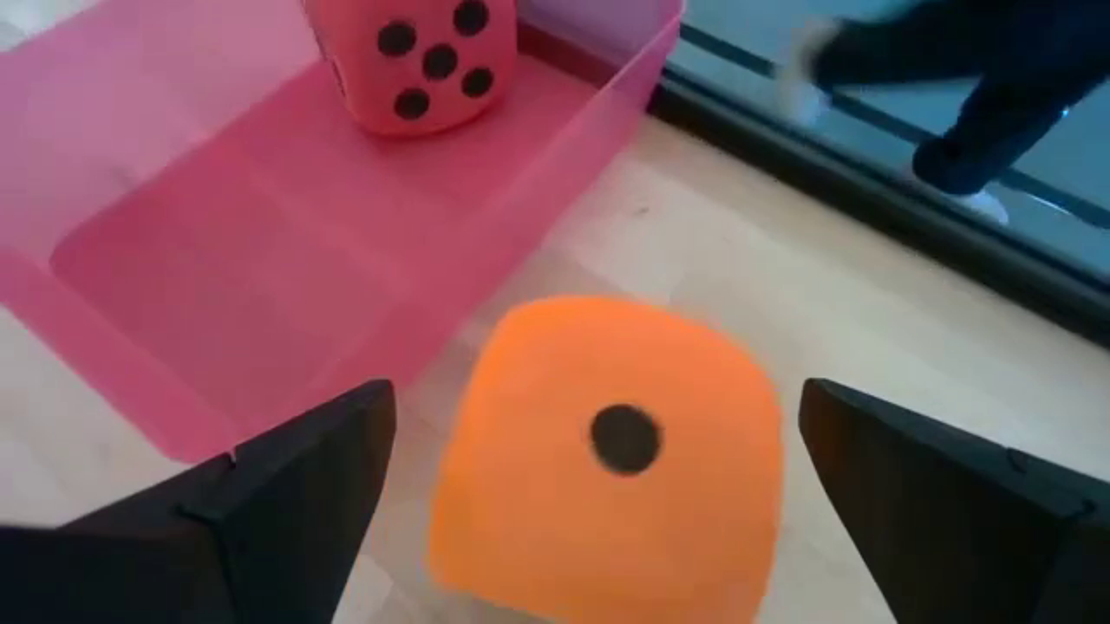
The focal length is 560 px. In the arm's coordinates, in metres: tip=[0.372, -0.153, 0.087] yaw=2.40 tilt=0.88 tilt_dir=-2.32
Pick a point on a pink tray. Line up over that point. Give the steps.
Pink tray: at (255, 253)
Where the gripper would land: (575, 510)
Error right in the picture ≈ -0.141 m
Error up in the picture ≈ 0.105 m
Picture right, in the arm's axes = (cos(yaw), sin(yaw)) = (cos(2.40), sin(2.40)) = (-0.737, 0.675)
Picture up, in the arm's axes = (-sin(yaw), cos(yaw)) = (-0.675, -0.737)
Move = error right × picture right + error up × picture up = -0.141 × (-0.737, 0.675) + 0.105 × (-0.675, -0.737) = (0.033, -0.173) m
Goal = tip + move = (0.372, -0.153) + (0.033, -0.173) = (0.405, -0.326) m
Distance to move = √(0.033² + (-0.173)²) = 0.176 m
Lined up already (within 0.02 m)? 0.176 ≥ 0.02, so no
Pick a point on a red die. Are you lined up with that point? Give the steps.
Red die: at (422, 52)
Where the gripper would land: (575, 510)
Error right in the picture ≈ -0.070 m
Error up in the picture ≈ 0.189 m
Picture right, in the arm's axes = (cos(yaw), sin(yaw)) = (cos(2.40), sin(2.40)) = (-0.737, 0.675)
Picture up, in the arm's axes = (-sin(yaw), cos(yaw)) = (-0.675, -0.737)
Move = error right × picture right + error up × picture up = -0.070 × (-0.737, 0.675) + 0.189 × (-0.675, -0.737) = (-0.076, -0.187) m
Goal = tip + move = (0.372, -0.153) + (-0.076, -0.187) = (0.296, -0.340) m
Distance to move = √((-0.076)² + (-0.187)²) = 0.202 m
Lined up (within 0.02 m)? 0.202 ≥ 0.02, so no
